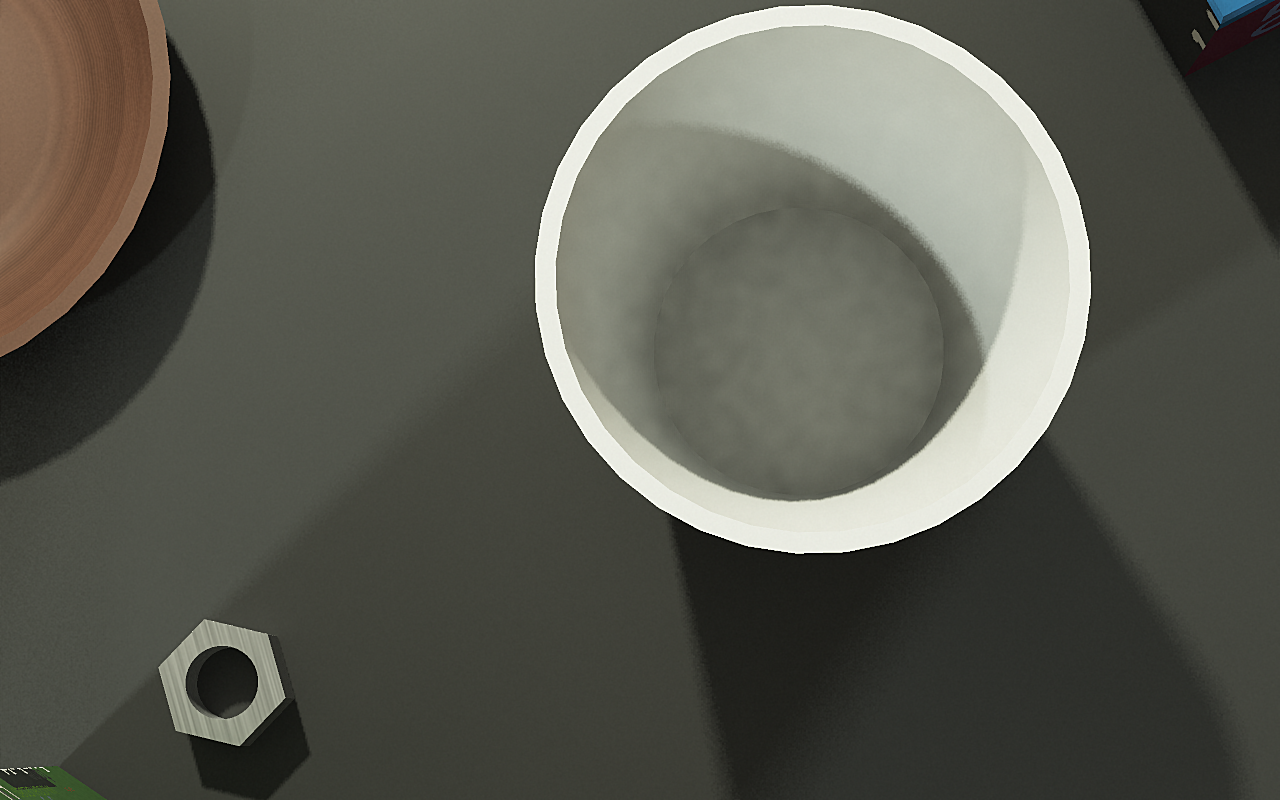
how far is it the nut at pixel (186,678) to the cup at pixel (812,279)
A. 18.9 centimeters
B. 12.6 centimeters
B
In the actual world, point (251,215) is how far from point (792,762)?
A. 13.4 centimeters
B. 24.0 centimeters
A
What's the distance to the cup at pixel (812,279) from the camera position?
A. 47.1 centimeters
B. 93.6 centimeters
A
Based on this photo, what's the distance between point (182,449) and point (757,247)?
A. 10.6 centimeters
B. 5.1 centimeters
A
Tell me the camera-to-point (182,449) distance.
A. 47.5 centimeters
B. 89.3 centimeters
A
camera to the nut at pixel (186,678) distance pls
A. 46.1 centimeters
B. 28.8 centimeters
A
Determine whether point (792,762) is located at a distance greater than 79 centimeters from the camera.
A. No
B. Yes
A
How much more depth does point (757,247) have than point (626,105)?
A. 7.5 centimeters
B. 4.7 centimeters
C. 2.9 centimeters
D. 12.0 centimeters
A
